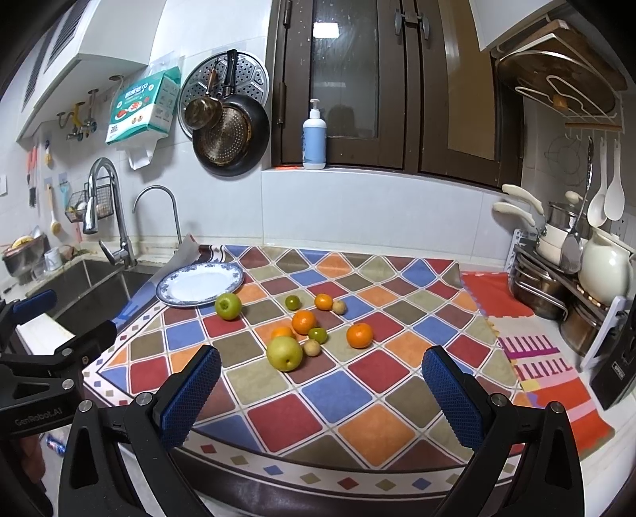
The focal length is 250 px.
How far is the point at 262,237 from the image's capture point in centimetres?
65.5

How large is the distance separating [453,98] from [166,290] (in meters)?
0.894

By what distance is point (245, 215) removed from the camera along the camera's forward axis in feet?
2.078

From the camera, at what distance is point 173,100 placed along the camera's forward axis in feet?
1.556

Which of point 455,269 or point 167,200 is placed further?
point 167,200

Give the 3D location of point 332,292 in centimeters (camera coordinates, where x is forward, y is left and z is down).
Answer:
(51.9, -2.3, 4.0)

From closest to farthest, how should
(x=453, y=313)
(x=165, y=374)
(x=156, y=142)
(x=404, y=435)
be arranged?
(x=404, y=435)
(x=165, y=374)
(x=453, y=313)
(x=156, y=142)

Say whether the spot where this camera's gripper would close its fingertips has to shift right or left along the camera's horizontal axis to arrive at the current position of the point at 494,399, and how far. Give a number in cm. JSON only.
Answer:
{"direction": "right", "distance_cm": 6.0}

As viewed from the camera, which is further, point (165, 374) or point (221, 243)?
point (221, 243)

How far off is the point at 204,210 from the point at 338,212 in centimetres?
38.4

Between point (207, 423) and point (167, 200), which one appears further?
point (167, 200)

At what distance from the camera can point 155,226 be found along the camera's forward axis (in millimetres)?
682

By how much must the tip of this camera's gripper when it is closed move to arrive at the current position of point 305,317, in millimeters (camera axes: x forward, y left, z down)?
(254, 25, 32)

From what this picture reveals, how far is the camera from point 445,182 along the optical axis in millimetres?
539

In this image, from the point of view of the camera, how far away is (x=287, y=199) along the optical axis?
602 mm

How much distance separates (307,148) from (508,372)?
62.8cm

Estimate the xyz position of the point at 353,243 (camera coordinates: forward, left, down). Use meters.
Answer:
(0.631, -0.083, -0.077)

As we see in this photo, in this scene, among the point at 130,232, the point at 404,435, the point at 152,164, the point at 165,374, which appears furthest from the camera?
the point at 130,232

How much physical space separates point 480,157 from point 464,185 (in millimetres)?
126

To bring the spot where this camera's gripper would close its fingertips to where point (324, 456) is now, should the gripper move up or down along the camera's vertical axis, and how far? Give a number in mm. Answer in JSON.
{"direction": "down", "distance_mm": 155}

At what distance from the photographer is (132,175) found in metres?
0.610

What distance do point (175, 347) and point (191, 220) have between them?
1.495ft

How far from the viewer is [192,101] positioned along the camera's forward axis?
41.7 centimetres

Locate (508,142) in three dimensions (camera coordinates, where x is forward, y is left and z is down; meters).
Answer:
(0.490, -0.559, -0.391)

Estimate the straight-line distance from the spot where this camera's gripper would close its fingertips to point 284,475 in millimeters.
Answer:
176

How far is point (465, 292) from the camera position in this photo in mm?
512

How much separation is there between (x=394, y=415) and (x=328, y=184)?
1.672 ft
